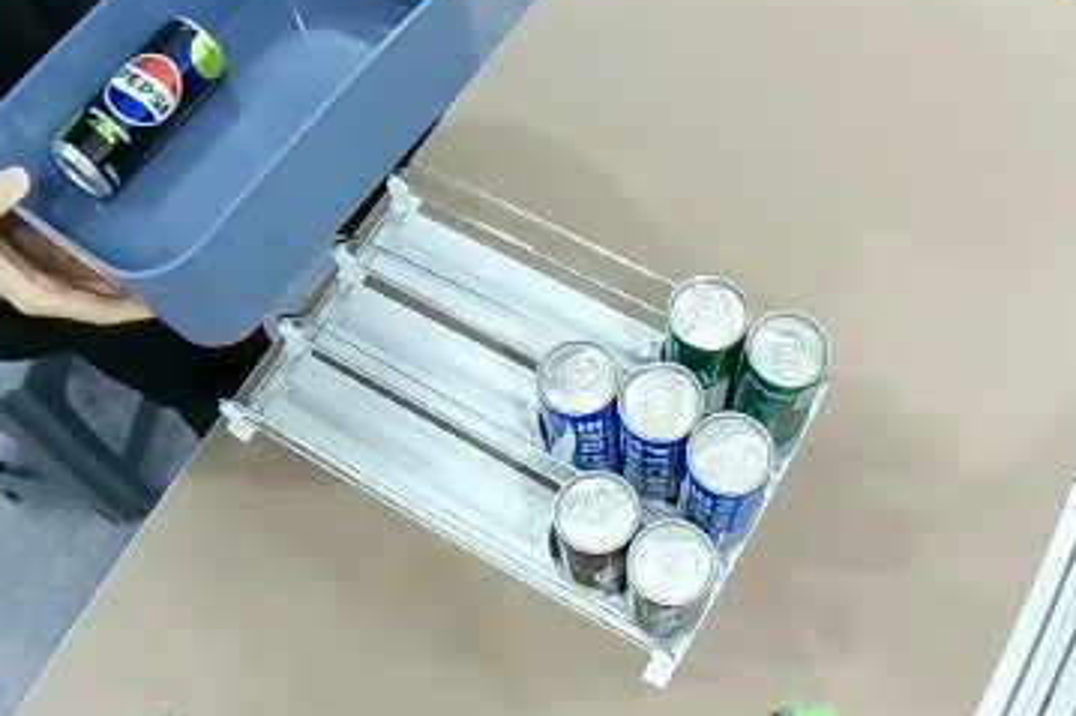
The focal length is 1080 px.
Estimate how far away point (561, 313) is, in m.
0.818
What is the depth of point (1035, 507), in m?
0.720
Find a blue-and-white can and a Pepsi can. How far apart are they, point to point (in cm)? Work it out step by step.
Blue-and-white can: at (729, 456), depth ≈ 61.5 cm
Pepsi can: at (663, 402), depth ≈ 63.3 cm
Difference in the image plane ≈ 4.8 cm
Depth difference = 63.3 - 61.5 = 1.8 cm
Straight-line distance = sqrt(difference in the image plane^2 + depth difference^2) = sqrt(4.8^2 + 1.8^2) = 5.1 cm
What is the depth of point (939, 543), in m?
0.719
